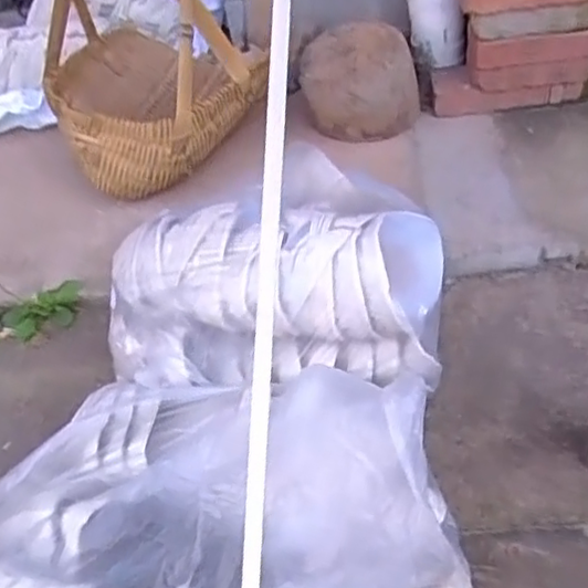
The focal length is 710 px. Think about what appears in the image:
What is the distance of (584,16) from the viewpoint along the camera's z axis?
4.495 feet

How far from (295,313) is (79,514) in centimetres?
35.1

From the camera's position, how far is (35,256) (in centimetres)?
135.8

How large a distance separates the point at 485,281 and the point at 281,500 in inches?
25.79

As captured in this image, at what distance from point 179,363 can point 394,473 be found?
35.7 centimetres

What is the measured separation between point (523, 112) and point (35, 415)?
3.698 feet

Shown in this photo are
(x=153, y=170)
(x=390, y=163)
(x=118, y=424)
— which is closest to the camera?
(x=118, y=424)

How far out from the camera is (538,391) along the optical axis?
1.044 m

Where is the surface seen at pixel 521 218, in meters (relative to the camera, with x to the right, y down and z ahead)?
(0.421, -0.139, 1.306)

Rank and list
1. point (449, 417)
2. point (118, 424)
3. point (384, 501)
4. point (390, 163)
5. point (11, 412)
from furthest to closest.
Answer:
point (390, 163)
point (11, 412)
point (449, 417)
point (118, 424)
point (384, 501)

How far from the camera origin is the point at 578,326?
111.8 centimetres

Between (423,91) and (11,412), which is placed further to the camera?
(423,91)

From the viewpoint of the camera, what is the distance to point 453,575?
80.4cm

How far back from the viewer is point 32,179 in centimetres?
148.0

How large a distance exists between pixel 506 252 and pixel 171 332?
24.72 inches

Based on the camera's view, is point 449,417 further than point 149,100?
No

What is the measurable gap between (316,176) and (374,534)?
54.9cm

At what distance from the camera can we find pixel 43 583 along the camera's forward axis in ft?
2.355

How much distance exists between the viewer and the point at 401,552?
27.11 inches

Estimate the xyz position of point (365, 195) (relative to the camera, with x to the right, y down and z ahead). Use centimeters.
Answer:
(10.0, -13.5, 99.3)

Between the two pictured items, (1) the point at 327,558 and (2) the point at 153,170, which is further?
(2) the point at 153,170

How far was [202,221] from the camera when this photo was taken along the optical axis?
0.972 m

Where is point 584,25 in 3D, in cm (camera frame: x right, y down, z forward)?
(56.5, -51.8, 139.0)
